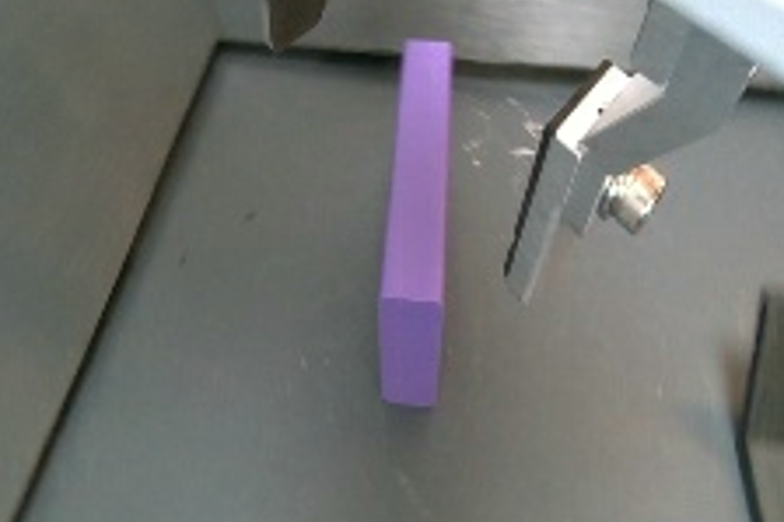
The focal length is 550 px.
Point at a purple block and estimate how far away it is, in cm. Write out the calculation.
Location: (418, 222)
Edges: (389, 222), (441, 224)
Apparent span = sqrt((441 - 389)^2 + (224 - 222)^2) = 52 px
Actual span ≈ 1.7 cm
Distance from the camera = focal length * actual span / apparent span = 550 * 1.7 / 52 = 18.0 cm
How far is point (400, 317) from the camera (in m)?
0.175
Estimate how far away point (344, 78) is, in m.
0.305
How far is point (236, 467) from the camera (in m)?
0.200
